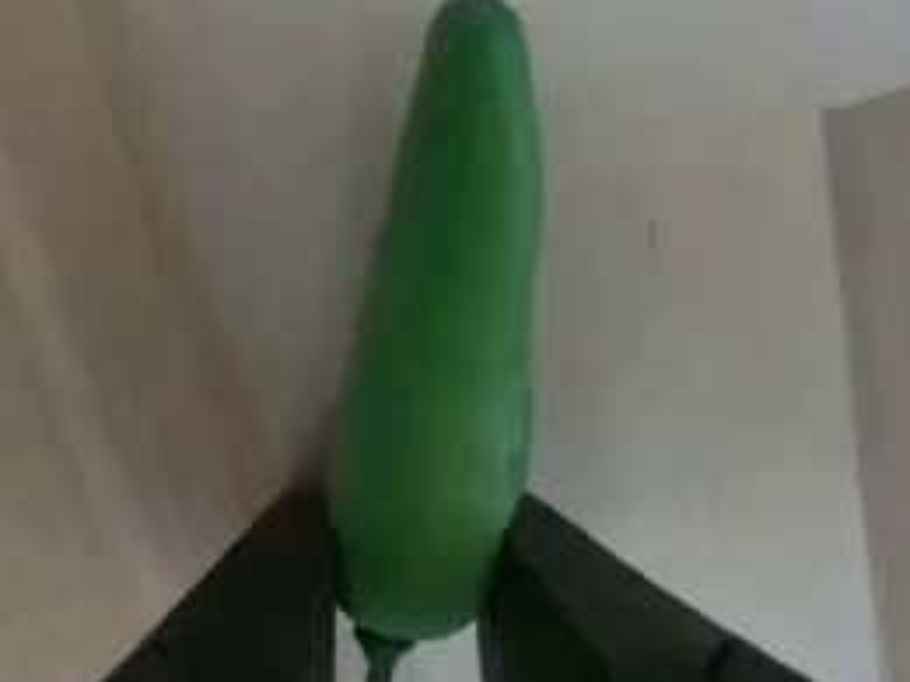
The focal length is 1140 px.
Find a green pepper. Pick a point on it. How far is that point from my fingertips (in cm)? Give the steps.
Where the fingertips would meet: at (406, 546), depth ≈ 10.9 cm
Green pepper: at (439, 316), depth ≈ 8.8 cm
Forward = object depth - fingertip depth = 8.8 - 10.9 = -2.1 cm
Right of the fingertips ≈ 0.0 cm
Down from the fingertips ≈ -2.1 cm
Distance = √(forward² + right² + down²) = √((-2.1)² + 0.0² + (-2.1)²) = 3.0 cm
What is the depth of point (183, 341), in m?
0.097
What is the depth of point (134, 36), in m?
0.086
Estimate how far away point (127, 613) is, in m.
0.108
